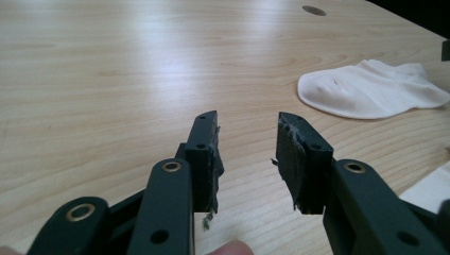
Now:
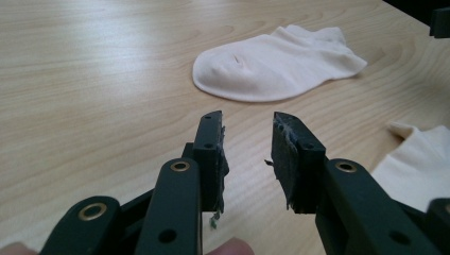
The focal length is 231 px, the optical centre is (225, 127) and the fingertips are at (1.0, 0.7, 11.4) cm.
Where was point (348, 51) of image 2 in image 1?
[432, 85]
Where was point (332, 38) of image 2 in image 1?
[414, 73]
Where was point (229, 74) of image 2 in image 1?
[332, 93]
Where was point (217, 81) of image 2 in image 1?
[321, 97]
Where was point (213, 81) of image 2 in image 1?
[318, 97]
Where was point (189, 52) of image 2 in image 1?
[290, 74]
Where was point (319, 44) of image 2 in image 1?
[401, 77]
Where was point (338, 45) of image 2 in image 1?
[419, 79]
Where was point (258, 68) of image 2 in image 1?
[354, 91]
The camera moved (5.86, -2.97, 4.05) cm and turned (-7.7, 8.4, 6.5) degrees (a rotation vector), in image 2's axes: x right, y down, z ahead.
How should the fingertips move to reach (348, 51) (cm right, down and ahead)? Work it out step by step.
Match in image 1: (432, 85)
Lens distortion: small
Without the rotation = (432, 85) rotated by (7.7, -8.4, -6.5) degrees = (377, 38)
Shift in x = 377 − 348 = 29 px
Pixels from centre = 377 − 225 = 152 px
Depth = (focal length × move right − pixels from centre × move ahead) / shift = (231 × 5.86 − 152 × 4.05) / 29 = (1353.66 − 615.6) / 29 = 738.06 / 29 = 25.5 cm
Right of the camera ≈ 13.7 cm
Down from the camera ≈ -8.5 cm
From the fingertips = (right, down, depth) − fingertips = (13.7, -8.5, 25.5) − (1.0, 0.7, 11.4) = (12.7, -9.2, 14.1) cm
Would closing now pinch that exact spot? no
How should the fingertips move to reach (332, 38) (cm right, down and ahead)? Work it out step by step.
Match in image 1: (414, 73)
Lens distortion: small
Without the rotation = (414, 73) rotated by (7.7, -8.4, -6.5) degrees = (362, 28)
Shift in x = 362 − 332 = 30 px
Pixels from centre = 362 − 225 = 137 px
Depth = (focal length × move right − pixels from centre × move ahead) / shift = (231 × 5.86 − 137 × 4.05) / 30 = (1353.66 − 554.85) / 30 = 798.81 / 30 = 26.6 cm
Right of the camera ≈ 12.4 cm
Down from the camera ≈ -10.3 cm
From the fingertips = (right, down, depth) − fingertips = (12.4, -10.3, 26.6) − (1.0, 0.7, 11.4) = (11.4, -11.0, 15.2) cm
Would closing now pinch that exact spot? no
